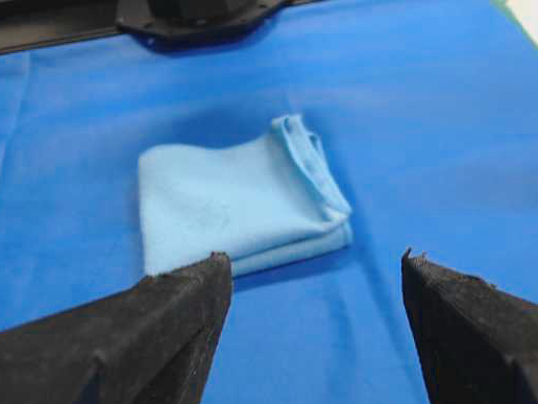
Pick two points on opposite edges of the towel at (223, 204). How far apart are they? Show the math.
Actual size ≈ 14.5 cm
Endpoints: (140, 224), (332, 179)
Size in the image = sqrt((332 - 140)^2 + (224 - 179)^2) = 197 px
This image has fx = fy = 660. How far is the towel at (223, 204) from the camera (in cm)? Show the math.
Depth = focal length * actual size / size in the image = 660 * 14.5 / 197 = 48.6 cm
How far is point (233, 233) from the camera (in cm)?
45.8
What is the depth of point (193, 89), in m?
0.67
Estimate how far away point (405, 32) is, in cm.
71.2
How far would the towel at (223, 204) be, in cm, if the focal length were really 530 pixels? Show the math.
Depth = focal length * actual size / size in the image = 530 * 14.5 / 197 = 39.0 cm
